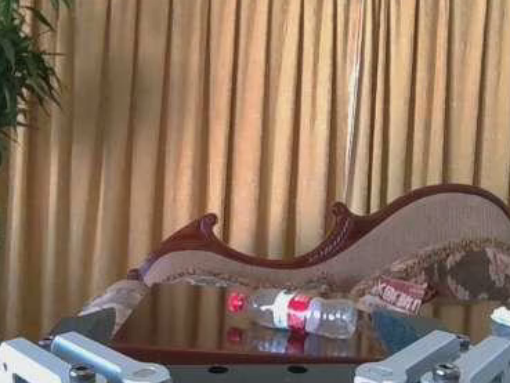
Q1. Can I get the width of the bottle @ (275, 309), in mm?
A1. 60 millimeters.

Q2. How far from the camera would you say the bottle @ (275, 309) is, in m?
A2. 0.860 meters.

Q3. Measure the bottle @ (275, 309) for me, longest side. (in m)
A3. 0.216 meters.

